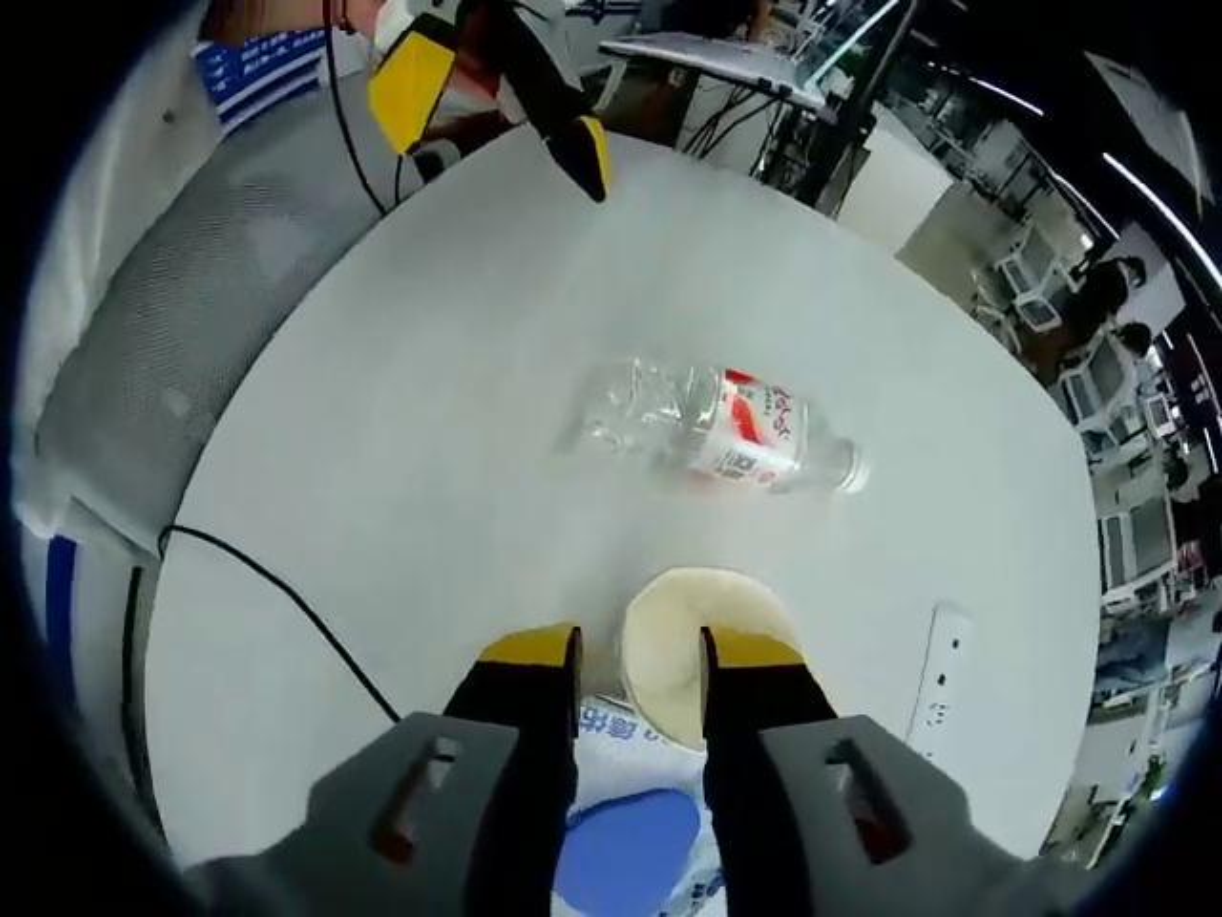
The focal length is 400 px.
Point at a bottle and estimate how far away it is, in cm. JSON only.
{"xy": [707, 421], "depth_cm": 19.4}
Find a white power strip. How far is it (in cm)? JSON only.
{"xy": [948, 648], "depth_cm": 21.4}
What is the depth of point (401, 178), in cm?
29.8
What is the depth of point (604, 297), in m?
0.282
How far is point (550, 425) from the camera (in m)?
0.233
